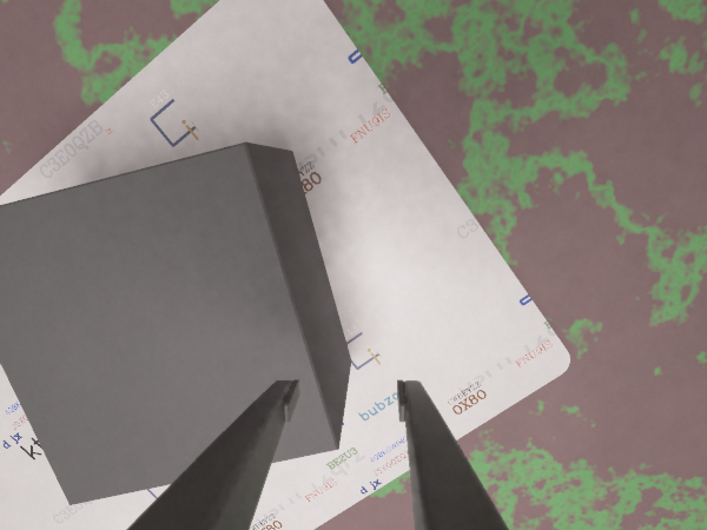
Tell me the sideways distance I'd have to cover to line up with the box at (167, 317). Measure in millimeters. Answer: The arm's lateral step to align the jaws with the box at (167, 317) is 72 millimeters to the left.
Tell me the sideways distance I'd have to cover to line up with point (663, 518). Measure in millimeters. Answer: The arm's lateral step to align the jaws with point (663, 518) is 203 millimeters to the right.
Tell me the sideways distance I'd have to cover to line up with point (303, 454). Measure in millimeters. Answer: The arm's lateral step to align the jaws with point (303, 454) is 22 millimeters to the left.
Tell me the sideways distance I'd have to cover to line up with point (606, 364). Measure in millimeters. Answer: The arm's lateral step to align the jaws with point (606, 364) is 150 millimeters to the right.
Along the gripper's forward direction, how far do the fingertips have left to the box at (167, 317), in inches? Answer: Along the tool axis, the box at (167, 317) sits beyond the tool tip by 1.1 inches.
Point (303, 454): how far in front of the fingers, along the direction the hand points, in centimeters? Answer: Ignoring sideways offset, point (303, 454) is ahead of the fingertips along the tool axis by 3.0 centimeters.
